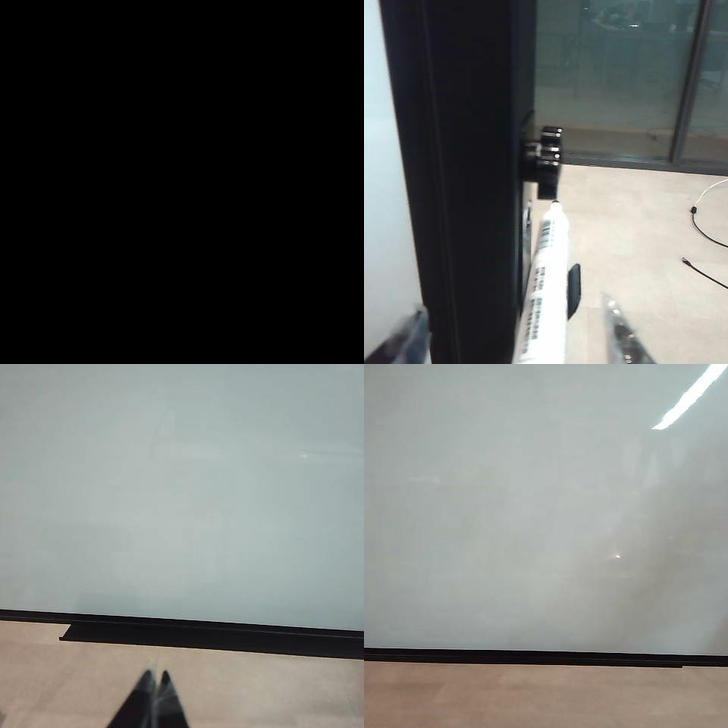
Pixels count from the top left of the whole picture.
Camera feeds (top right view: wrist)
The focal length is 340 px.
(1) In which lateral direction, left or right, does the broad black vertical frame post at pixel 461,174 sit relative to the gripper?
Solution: left
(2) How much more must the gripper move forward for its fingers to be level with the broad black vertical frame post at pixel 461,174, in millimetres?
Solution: 13
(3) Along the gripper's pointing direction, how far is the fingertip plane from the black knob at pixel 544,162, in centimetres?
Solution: 2.0
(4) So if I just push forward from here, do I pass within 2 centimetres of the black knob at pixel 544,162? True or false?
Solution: False.
